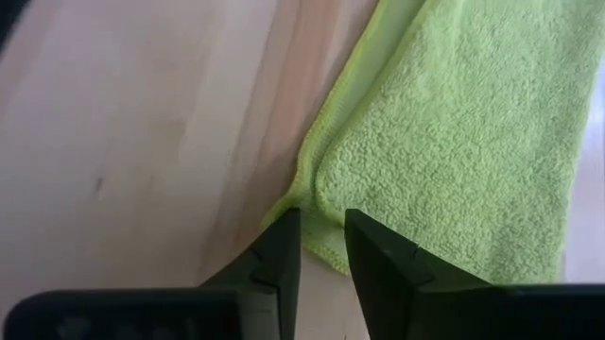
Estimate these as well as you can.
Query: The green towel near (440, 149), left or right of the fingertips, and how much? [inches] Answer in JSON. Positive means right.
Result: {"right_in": 2}
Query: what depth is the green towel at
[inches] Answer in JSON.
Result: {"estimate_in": 5}
